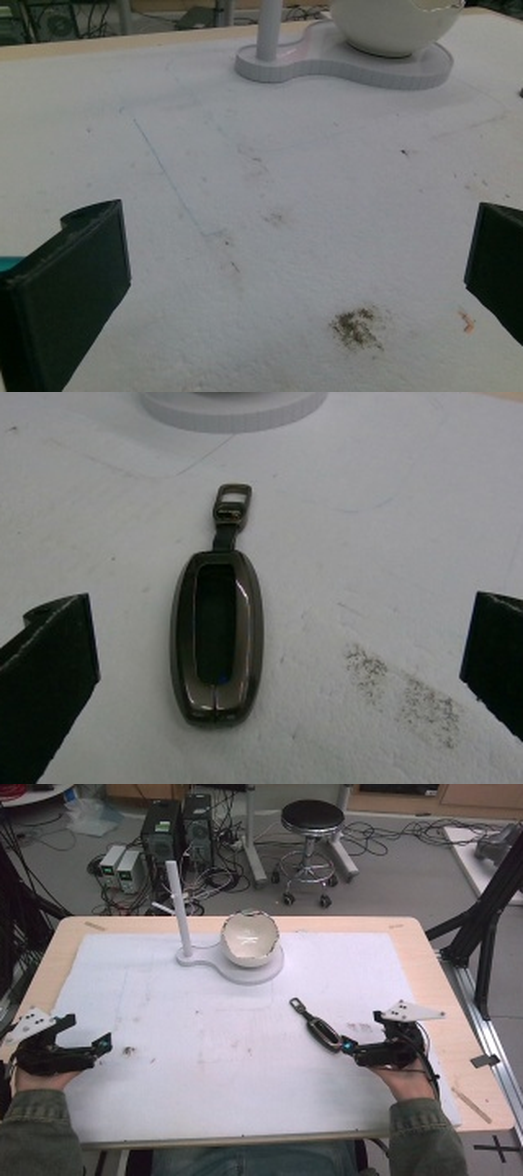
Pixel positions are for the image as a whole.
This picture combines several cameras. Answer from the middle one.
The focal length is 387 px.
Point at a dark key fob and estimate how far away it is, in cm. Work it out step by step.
Position in the image: (217, 637)
Endpoints: (174, 605), (261, 605)
Span in pixels = 261 - 174 = 87 px
True span ≈ 4.0 cm
Depth = focal length × true span / span in pixels = 387 × 4.0 / 87 = 17.8 cm
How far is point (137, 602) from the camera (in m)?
0.20
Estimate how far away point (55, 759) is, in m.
0.15
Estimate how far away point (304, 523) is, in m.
0.23
